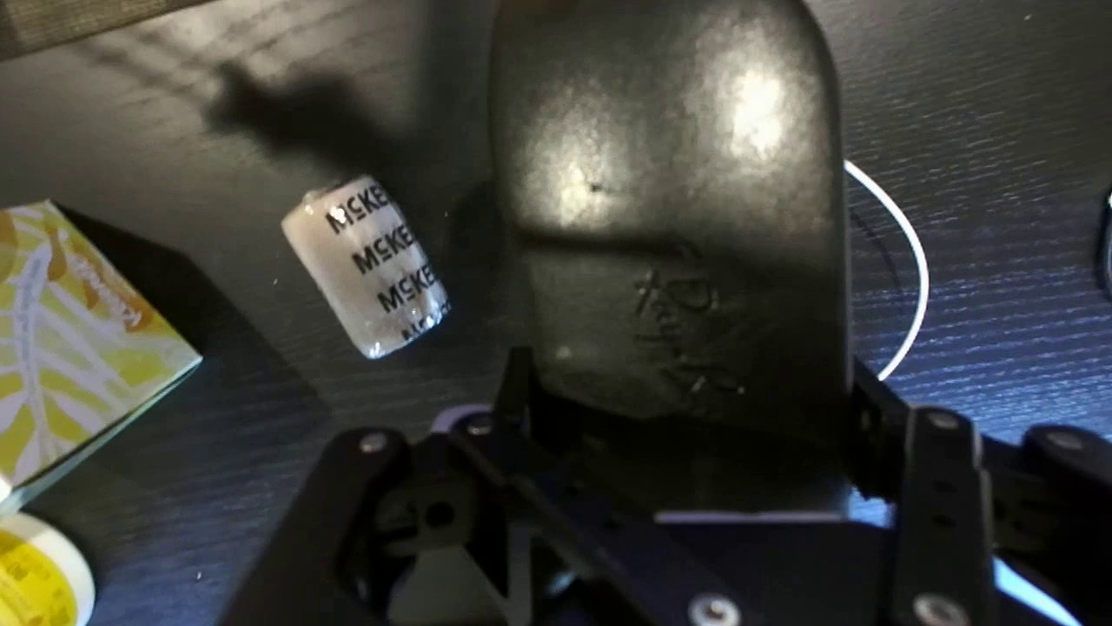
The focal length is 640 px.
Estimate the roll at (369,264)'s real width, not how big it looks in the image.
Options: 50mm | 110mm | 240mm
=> 50mm
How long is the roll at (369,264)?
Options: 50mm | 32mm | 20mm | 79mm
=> 79mm
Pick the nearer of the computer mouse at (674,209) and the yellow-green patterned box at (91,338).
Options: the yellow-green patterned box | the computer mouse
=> the computer mouse
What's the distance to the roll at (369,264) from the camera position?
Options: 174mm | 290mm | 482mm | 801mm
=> 290mm
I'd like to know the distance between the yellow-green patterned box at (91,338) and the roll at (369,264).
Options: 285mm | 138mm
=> 138mm
